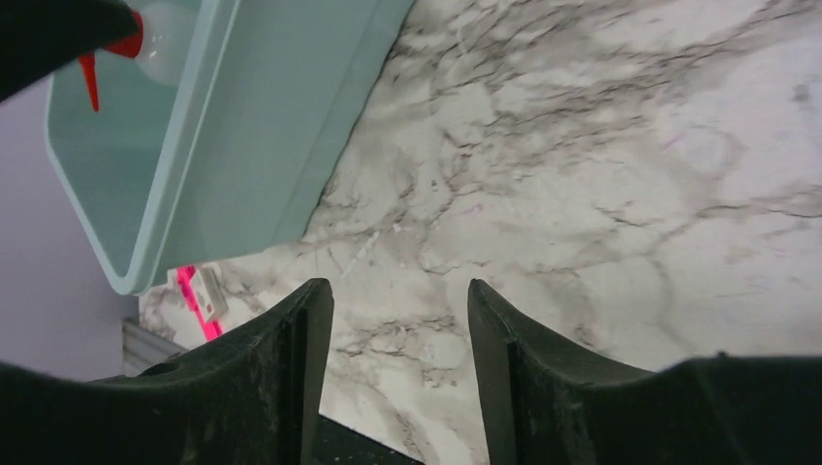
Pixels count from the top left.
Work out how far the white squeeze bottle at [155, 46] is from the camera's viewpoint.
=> 12.0 inches
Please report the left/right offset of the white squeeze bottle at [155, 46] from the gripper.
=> Left by 7.2 inches
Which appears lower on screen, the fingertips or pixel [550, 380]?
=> Pixel [550, 380]
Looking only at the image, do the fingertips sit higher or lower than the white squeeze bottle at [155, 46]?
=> Lower
